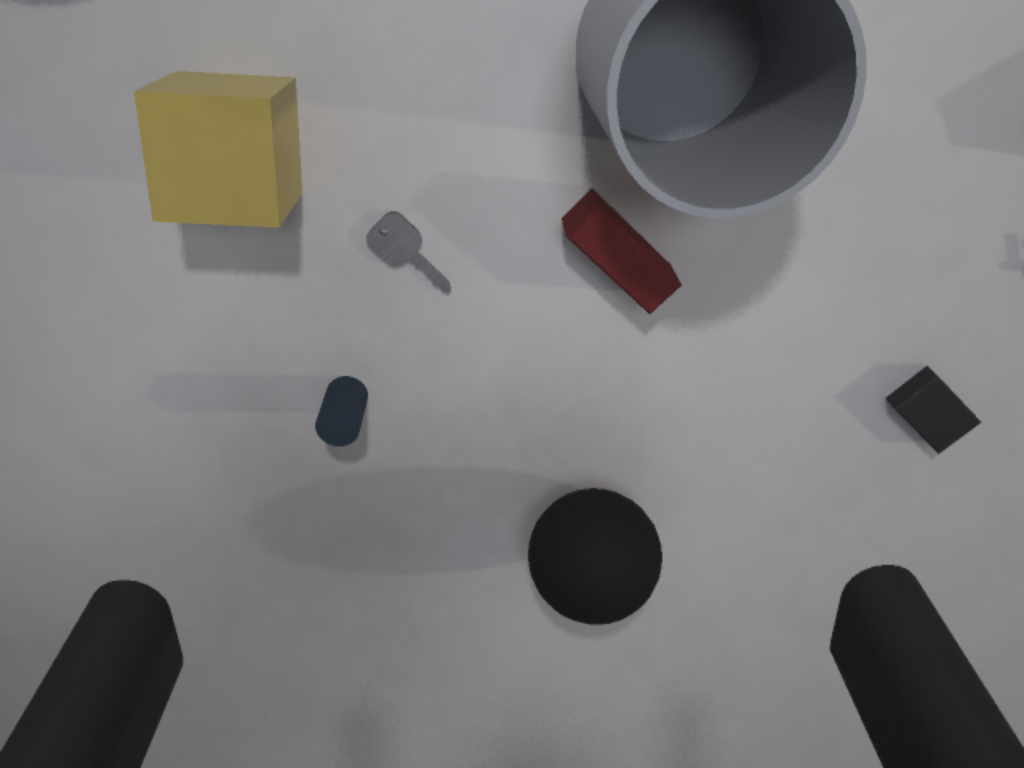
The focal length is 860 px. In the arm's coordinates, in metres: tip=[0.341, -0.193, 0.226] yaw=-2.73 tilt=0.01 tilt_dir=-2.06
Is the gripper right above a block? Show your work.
Block: at (620, 252)
Spot straight below the gripper: (492, 173)
Offset right in the image ≈ 0.052 m
Offset up in the image ≈ -0.027 m
Image right, in the arm's axes = (cos(yaw), sin(yaw)) = (cos(-2.73), sin(-2.73)) = (-0.916, -0.400)
Image up, in the arm's axes = (-sin(yaw), cos(yaw)) = (0.400, -0.916)
Move = offset right · image right + offset up · image up = 0.052 · (-0.916, -0.400) + (-0.027) · (0.400, -0.916) = (-0.058, 0.004) m
Goal = tip + move = (0.341, -0.193) + (-0.058, 0.004) = (0.283, -0.189) m
Length of the move = √((-0.058)² + 0.004²) = 0.058 m
Lined up (within 0.02 m)? 0.058 ≥ 0.02, so no
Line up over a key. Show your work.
Key: at (402, 247)
Spot straight below the gripper: (492, 173)
Offset right in the image ≈ -0.041 m
Offset up in the image ≈ -0.031 m
Image right, in the arm's axes = (cos(yaw), sin(yaw)) = (cos(-2.73), sin(-2.73)) = (-0.916, -0.400)
Image up, in the arm's axes = (-sin(yaw), cos(yaw)) = (0.400, -0.916)
Move = offset right · image right + offset up · image up = -0.041 · (-0.916, -0.400) + (-0.031) · (0.400, -0.916) = (0.025, 0.045) m
Goal = tip + move = (0.341, -0.193) + (0.025, 0.045) = (0.366, -0.148) m
Length of the move = √(0.025² + 0.045²) = 0.051 m
Lined up before the move (within 0.02 m)? 0.051 ≥ 0.02, so no
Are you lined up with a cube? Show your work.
Cube: at (221, 148)
Spot straight below the gripper: (492, 173)
Offset right in the image ≈ -0.099 m
Offset up in the image ≈ 0.024 m
Image right, in the arm's axes = (cos(yaw), sin(yaw)) = (cos(-2.73), sin(-2.73)) = (-0.916, -0.400)
Image up, in the arm's axes = (-sin(yaw), cos(yaw)) = (0.400, -0.916)
Move = offset right · image right + offset up · image up = -0.099 · (-0.916, -0.400) + 0.024 · (0.400, -0.916) = (0.100, 0.018) m
Goal = tip + move = (0.341, -0.193) + (0.100, 0.018) = (0.441, -0.175) m
Length of the move = √(0.100² + 0.018²) = 0.102 m
Lined up (within 0.02 m)? 0.102 ≥ 0.02, so no
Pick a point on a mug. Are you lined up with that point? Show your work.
Mug: at (724, 95)
Spot straight below the gripper: (492, 173)
Offset right in the image ≈ 0.096 m
Offset up in the image ≈ 0.031 m
Image right, in the arm's axes = (cos(yaw), sin(yaw)) = (cos(-2.73), sin(-2.73)) = (-0.916, -0.400)
Image up, in the arm's axes = (-sin(yaw), cos(yaw)) = (0.400, -0.916)
Move = offset right · image right + offset up · image up = 0.096 · (-0.916, -0.400) + 0.031 · (0.400, -0.916) = (-0.076, -0.067) m
Goal = tip + move = (0.341, -0.193) + (-0.076, -0.067) = (0.265, -0.260) m
Length of the move = √((-0.076)² + (-0.067)²) = 0.101 m
Lined up (within 0.02 m)? 0.101 ≥ 0.02, so no
